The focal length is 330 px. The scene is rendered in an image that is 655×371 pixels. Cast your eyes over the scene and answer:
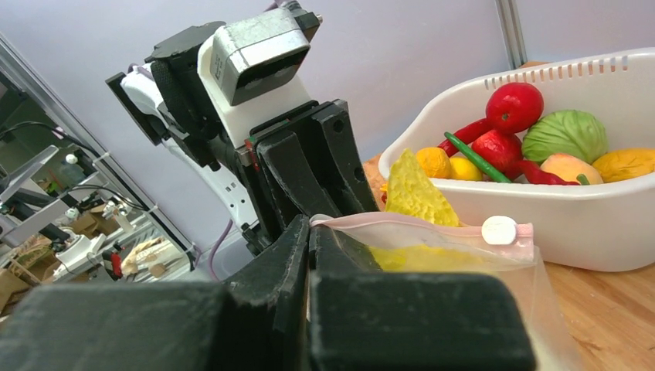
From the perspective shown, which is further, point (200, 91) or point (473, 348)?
point (200, 91)

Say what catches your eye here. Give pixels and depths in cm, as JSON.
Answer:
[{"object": "white slider", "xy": [499, 229], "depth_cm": 15.9}]

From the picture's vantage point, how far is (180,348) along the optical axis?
3.0 centimetres

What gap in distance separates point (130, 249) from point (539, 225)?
1.150 meters

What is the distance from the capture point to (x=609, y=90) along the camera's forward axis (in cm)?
44.7

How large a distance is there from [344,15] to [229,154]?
636mm

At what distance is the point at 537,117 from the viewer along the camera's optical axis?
0.487m

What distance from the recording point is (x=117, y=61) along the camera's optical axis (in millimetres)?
671

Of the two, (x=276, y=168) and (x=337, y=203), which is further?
(x=337, y=203)

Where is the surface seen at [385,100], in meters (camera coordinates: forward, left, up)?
(0.855, -0.159, 0.216)

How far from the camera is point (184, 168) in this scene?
2.573ft

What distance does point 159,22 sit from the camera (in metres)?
0.666

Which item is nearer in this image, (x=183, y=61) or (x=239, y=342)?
(x=239, y=342)

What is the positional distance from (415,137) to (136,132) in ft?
1.947

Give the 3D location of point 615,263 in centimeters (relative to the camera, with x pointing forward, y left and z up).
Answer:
(34.7, -30.8, -8.4)

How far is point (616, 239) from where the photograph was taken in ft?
1.052

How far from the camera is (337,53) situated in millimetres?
781

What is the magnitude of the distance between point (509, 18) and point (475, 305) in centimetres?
103.5
